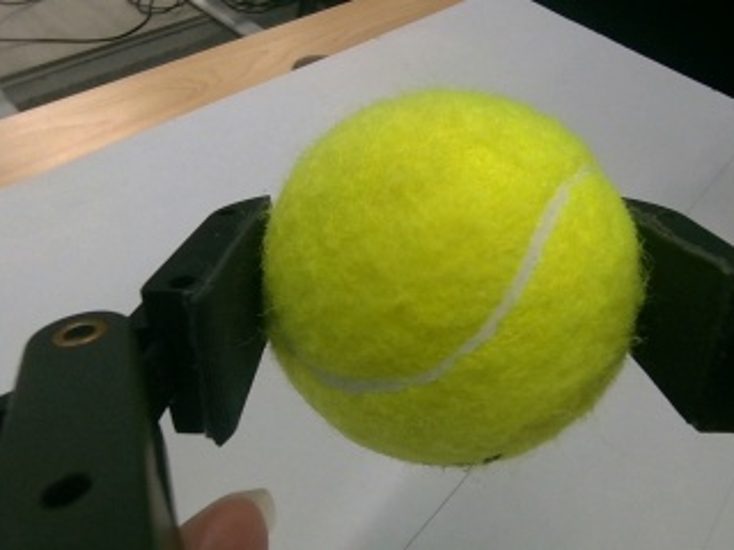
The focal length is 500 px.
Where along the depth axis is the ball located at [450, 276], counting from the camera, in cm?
7.4

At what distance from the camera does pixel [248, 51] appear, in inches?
18.3

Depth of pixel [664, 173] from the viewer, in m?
0.358

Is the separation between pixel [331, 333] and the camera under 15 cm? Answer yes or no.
Yes

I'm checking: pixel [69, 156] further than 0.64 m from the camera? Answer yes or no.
No

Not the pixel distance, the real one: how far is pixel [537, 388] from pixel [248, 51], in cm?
46.5

